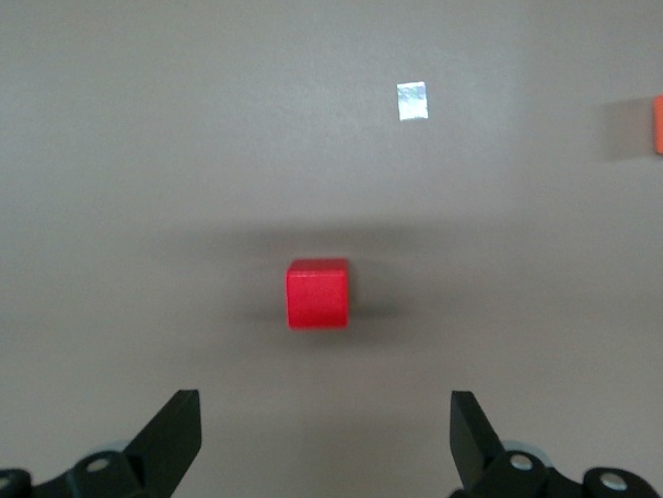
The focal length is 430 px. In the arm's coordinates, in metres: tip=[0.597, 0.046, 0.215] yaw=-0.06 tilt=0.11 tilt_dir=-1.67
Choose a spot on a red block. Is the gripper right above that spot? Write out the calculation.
Red block: at (317, 281)
Going straight down, the gripper lands at: (341, 274)
Error right in the image ~ -0.019 m
Error up in the image ~ -0.005 m
Image right, in the arm's axes = (cos(yaw), sin(yaw)) = (cos(-0.06), sin(-0.06)) = (0.998, -0.060)
Image up, in the arm's axes = (-sin(yaw), cos(yaw)) = (0.060, 0.998)
Move = error right * image right + error up * image up = -0.019 * (0.998, -0.060) + (-0.005) * (0.060, 0.998) = (-0.019, -0.004) m
Target = tip + move = (0.597, 0.046) + (-0.019, -0.004) = (0.578, 0.042) m
Length of the move = sqrt((-0.019)**2 + (-0.004)**2) = 0.019 m
Lined up (within 0.02 m)? 0.019 < 0.02, so yes
